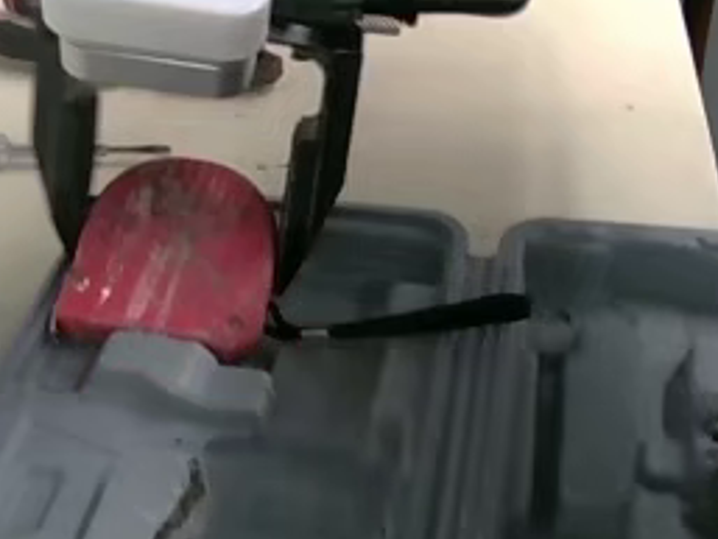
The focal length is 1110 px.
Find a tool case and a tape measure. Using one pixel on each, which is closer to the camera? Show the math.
Tool case: at (479, 464), depth ≈ 26.0 cm
Tape measure: at (171, 261), depth ≈ 31.8 cm
Comparison: 26.0 < 31.8
Closer: tool case
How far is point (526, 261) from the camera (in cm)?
31.9
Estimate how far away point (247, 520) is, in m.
0.256
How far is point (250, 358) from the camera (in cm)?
30.3
